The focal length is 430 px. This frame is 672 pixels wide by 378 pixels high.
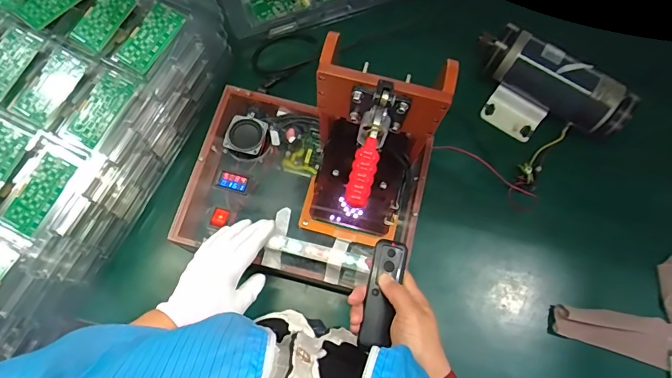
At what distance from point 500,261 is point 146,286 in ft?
1.821

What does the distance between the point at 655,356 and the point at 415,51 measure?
0.561 m

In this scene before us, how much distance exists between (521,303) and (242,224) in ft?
1.362

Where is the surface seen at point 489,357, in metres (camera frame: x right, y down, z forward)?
(0.223, 0.245, 0.625)

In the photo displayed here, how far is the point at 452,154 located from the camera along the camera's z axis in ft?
2.218

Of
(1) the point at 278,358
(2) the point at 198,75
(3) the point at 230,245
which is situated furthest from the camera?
(2) the point at 198,75

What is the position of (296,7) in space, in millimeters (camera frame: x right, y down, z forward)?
(-66, -303, 718)

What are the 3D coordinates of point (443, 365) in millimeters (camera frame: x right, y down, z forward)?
(101, 167, 407)

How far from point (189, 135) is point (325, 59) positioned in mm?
352

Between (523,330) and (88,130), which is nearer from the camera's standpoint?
(88,130)

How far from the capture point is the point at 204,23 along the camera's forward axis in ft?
1.874

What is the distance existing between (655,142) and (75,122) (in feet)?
2.823

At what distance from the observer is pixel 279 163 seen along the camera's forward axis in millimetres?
619

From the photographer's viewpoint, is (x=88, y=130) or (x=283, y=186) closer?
(x=88, y=130)

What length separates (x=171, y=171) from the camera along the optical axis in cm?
67.7

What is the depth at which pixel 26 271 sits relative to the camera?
0.479 metres

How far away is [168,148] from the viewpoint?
24.94 inches

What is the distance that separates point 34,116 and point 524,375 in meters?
0.740

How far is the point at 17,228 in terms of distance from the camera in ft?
1.600

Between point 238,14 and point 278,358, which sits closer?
point 278,358

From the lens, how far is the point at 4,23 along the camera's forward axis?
21.75 inches

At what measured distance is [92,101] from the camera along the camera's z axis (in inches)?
20.95

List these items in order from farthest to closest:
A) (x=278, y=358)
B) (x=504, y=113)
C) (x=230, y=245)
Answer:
(x=504, y=113), (x=230, y=245), (x=278, y=358)
